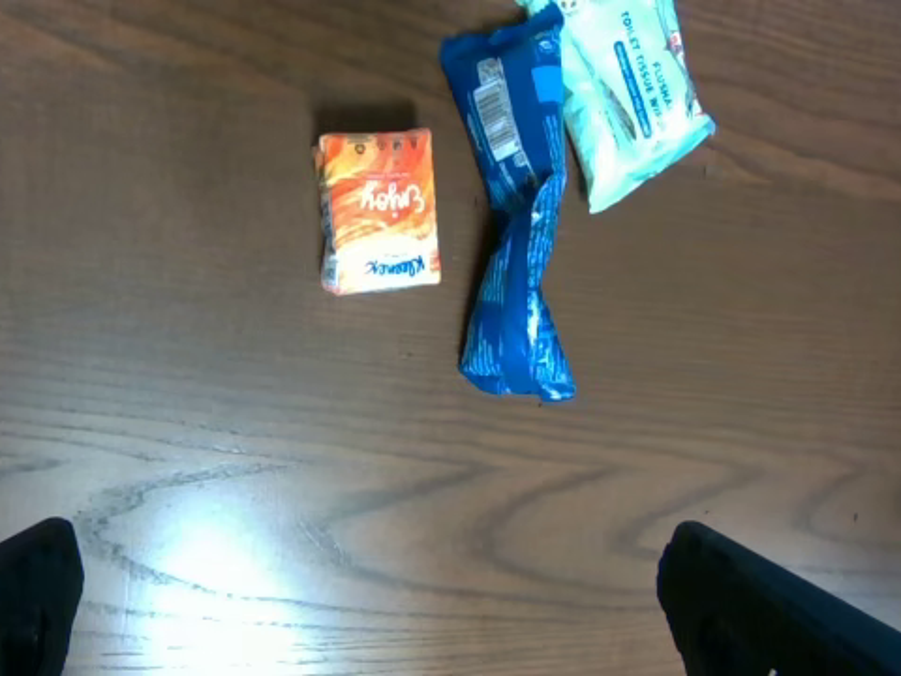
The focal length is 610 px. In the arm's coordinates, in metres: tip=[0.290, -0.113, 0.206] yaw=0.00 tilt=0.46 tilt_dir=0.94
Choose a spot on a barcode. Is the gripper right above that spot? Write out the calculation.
Barcode: pixel (494, 106)
Where the gripper would land: (242, 367)
Offset right in the image ≈ 0.116 m
Offset up in the image ≈ 0.128 m
Image right, in the arm's axes = (cos(yaw), sin(yaw)) = (cos(0.00), sin(0.00)) = (1.000, 0.000)
Image up, in the arm's axes = (-sin(yaw), cos(yaw)) = (0.000, 1.000)
Move = offset right · image right + offset up · image up = 0.116 · (1.000, 0.000) + 0.128 · (0.000, 1.000) = (0.116, 0.128) m
Goal = tip + move = (0.290, -0.113) + (0.116, 0.128) = (0.406, 0.015) m
Distance to move = √(0.116² + 0.128²) = 0.173 m
Lined up (within 0.02 m)? 0.173 ≥ 0.02, so no
